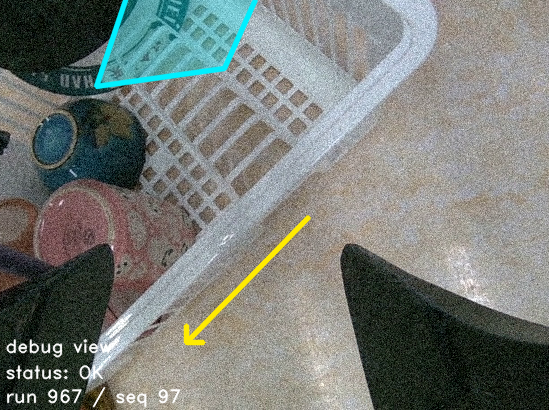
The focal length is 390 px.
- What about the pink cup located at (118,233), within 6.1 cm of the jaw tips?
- No.
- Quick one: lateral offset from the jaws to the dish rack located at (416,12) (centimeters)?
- Right 10.2 cm.
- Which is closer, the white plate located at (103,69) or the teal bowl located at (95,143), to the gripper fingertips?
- The teal bowl.
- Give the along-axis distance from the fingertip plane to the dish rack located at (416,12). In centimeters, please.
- 13.2 cm.
